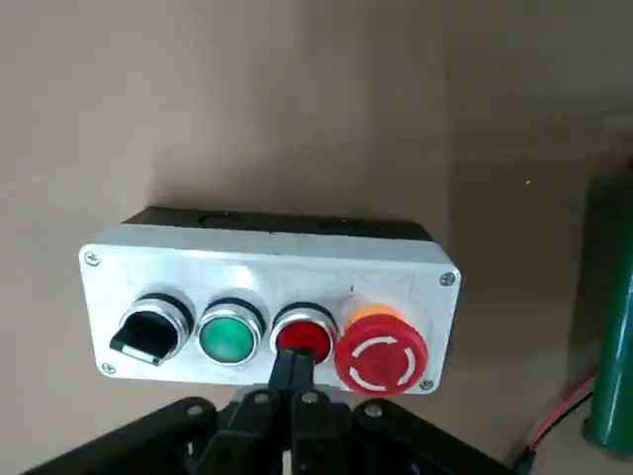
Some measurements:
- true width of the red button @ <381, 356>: 37 millimetres
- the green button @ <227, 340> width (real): 23 millimetres
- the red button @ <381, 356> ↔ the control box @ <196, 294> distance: 85 millimetres
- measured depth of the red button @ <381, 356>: 156 millimetres
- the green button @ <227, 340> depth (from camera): 167 millimetres
